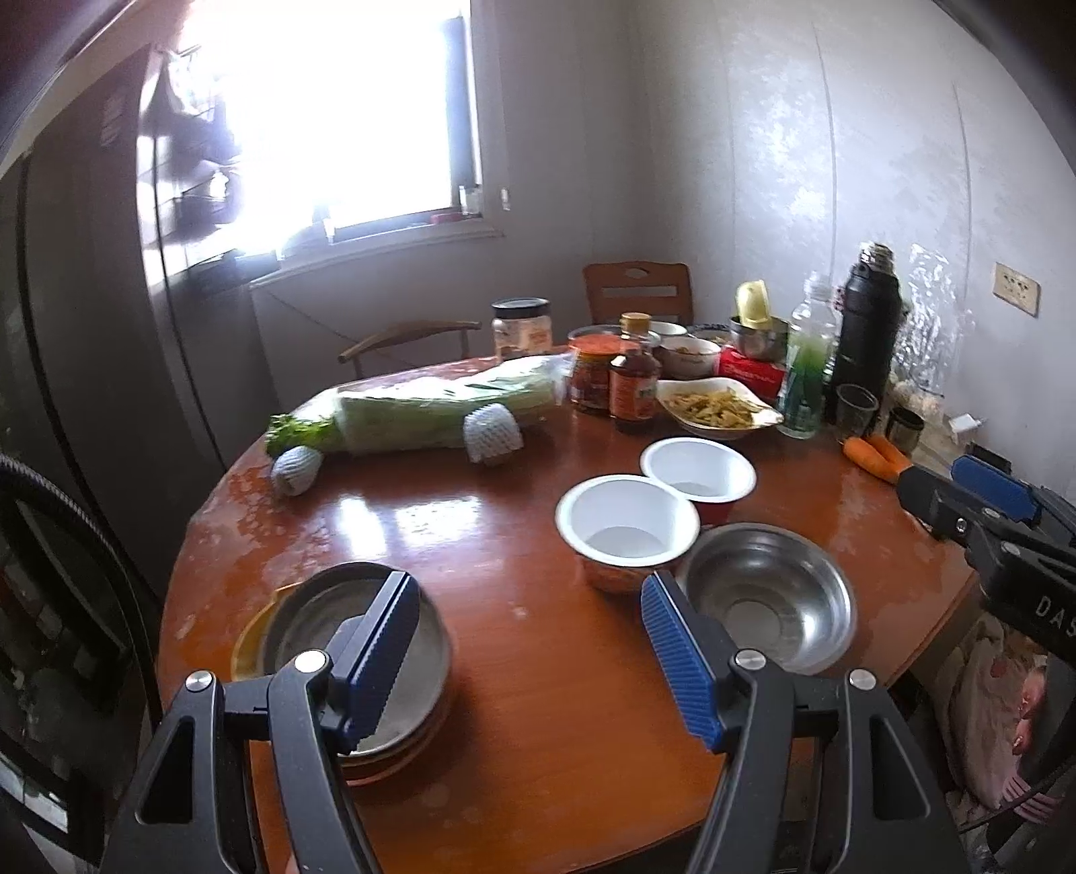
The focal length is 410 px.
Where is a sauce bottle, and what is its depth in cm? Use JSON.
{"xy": [633, 371], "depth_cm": 48.5}
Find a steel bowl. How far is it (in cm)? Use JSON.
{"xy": [775, 589], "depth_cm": 28.9}
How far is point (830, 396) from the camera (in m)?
0.506
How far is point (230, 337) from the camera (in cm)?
89.8
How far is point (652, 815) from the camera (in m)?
0.165
